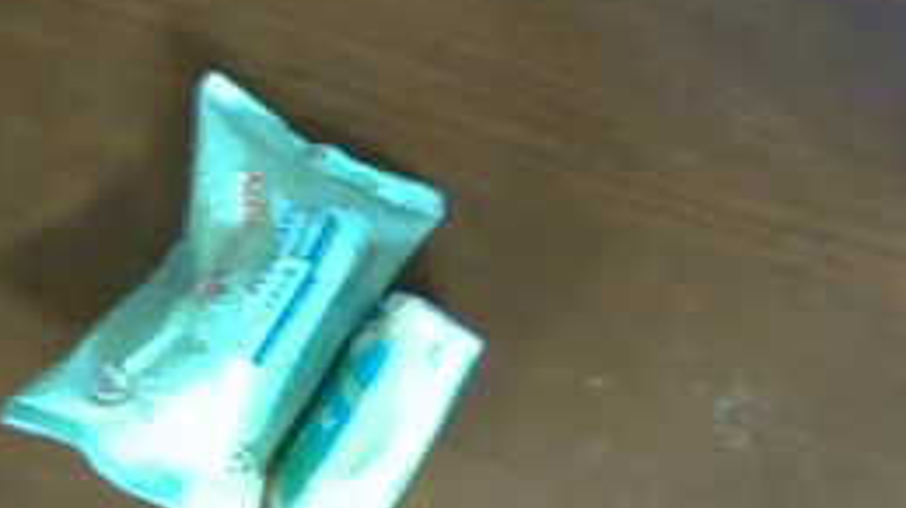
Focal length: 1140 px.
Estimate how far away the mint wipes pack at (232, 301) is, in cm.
33.4
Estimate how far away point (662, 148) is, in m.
0.391
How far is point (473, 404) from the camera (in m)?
0.376
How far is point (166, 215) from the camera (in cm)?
36.6
